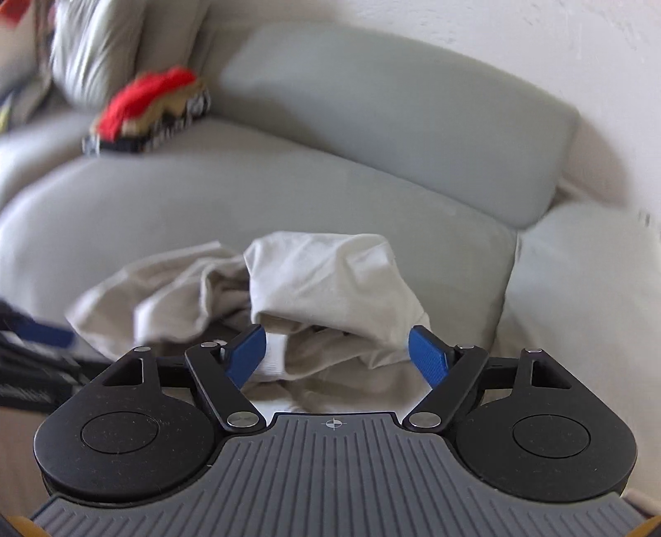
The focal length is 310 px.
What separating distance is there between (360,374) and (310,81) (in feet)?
1.83

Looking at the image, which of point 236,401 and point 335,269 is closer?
point 236,401

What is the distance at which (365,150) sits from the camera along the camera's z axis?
1.747 ft

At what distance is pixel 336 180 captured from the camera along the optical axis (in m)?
0.47

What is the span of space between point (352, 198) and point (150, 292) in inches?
11.75

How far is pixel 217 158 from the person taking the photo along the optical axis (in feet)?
1.60

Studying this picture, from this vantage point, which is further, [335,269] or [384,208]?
[384,208]

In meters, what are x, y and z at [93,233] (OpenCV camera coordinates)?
(-0.319, -0.038, 0.306)

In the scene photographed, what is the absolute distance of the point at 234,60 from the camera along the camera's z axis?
0.61m

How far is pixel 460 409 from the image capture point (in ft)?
0.20

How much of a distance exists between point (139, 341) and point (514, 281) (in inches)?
16.94

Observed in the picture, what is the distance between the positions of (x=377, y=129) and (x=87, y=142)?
0.69 meters

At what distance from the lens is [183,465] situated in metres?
0.04

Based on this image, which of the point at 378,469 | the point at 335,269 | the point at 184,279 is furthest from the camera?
the point at 184,279

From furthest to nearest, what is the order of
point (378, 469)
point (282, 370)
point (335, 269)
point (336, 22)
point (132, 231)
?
point (336, 22), point (132, 231), point (335, 269), point (282, 370), point (378, 469)

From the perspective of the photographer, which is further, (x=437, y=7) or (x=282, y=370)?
(x=437, y=7)

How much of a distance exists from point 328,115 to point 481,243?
37.0 centimetres

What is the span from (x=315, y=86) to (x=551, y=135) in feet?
1.49

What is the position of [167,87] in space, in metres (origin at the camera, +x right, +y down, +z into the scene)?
(-0.349, -0.356, 0.481)

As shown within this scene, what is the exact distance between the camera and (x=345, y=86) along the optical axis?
0.52 metres

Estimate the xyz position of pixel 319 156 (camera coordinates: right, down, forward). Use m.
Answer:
(-0.034, -0.188, 0.524)

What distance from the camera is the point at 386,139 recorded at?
1.675 ft

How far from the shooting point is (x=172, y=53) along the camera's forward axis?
59.2 centimetres
